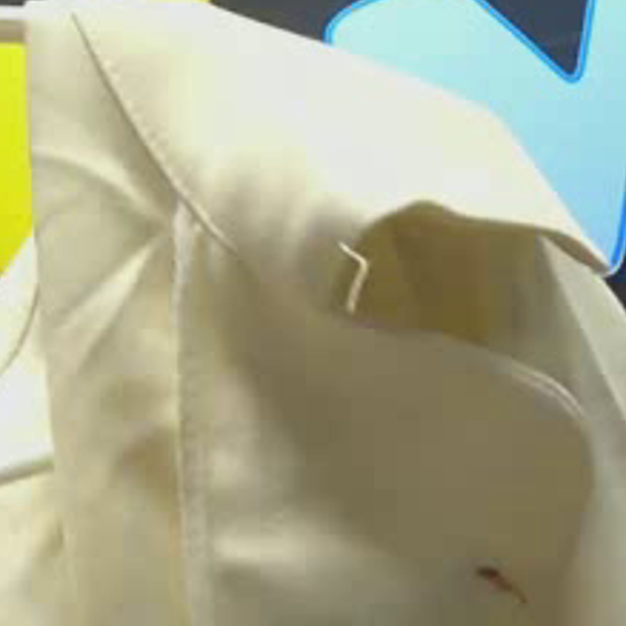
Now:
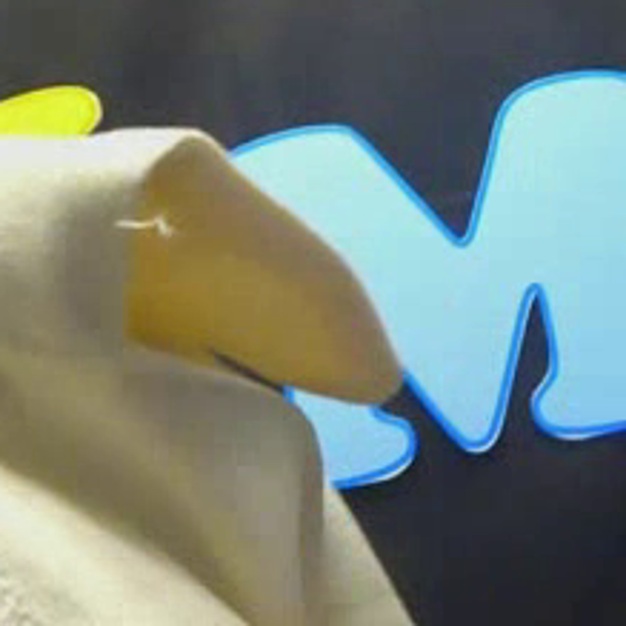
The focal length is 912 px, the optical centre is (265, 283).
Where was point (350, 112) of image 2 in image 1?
out of view
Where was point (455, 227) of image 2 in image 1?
[566, 65]
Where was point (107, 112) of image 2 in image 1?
out of view
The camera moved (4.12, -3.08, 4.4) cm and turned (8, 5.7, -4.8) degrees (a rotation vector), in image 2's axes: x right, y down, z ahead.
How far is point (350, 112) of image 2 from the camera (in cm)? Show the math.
In image 1: out of view, so can't triangulate
Depth by eye ~ 74.6 cm
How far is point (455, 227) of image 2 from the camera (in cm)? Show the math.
In image 1: (566, 65)
Lens distortion: too large to triangulate
Depth by eye ~ 72.3 cm
